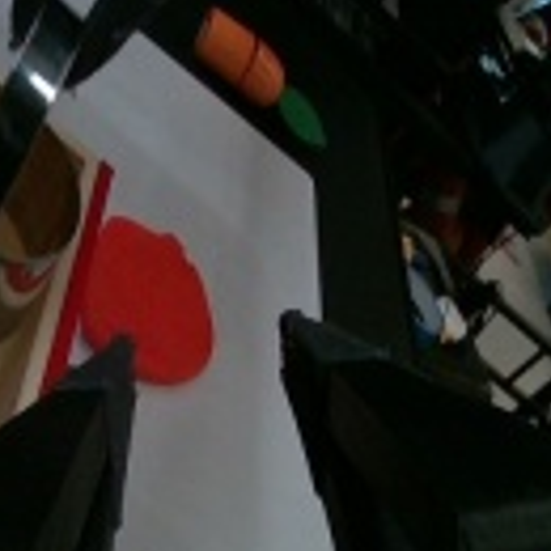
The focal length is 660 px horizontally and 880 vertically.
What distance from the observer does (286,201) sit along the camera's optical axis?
1.752 feet

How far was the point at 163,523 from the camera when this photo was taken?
31.7cm

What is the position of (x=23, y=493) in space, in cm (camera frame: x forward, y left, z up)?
(8.1, 3.2, -2.1)

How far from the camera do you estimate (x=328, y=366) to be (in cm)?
11.8

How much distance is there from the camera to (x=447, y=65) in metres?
0.946

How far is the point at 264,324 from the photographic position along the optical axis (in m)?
0.443

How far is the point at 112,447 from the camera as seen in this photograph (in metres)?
0.116

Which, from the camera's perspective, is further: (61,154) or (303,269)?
(303,269)

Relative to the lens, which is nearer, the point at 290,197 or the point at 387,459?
the point at 387,459

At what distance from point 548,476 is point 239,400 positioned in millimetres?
317

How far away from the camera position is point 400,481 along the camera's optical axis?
0.300ft

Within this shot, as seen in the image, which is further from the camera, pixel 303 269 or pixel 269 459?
pixel 303 269

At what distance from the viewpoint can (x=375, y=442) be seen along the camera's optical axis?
0.099 meters

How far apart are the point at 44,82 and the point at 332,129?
0.495 m

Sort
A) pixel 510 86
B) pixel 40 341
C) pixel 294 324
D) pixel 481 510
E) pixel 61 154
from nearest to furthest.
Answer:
pixel 481 510, pixel 294 324, pixel 40 341, pixel 61 154, pixel 510 86

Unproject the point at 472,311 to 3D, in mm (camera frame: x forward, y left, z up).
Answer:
(1290, -365, -50)

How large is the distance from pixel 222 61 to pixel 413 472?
1.617 ft

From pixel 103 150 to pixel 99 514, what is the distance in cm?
32.9

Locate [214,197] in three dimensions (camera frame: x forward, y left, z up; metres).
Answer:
(0.474, 0.045, 0.042)

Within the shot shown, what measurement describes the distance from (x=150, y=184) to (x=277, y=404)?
0.446 feet

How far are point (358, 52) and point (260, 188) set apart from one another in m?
0.317

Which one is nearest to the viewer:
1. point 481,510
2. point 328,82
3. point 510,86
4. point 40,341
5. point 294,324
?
point 481,510

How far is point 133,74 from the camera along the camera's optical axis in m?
0.480
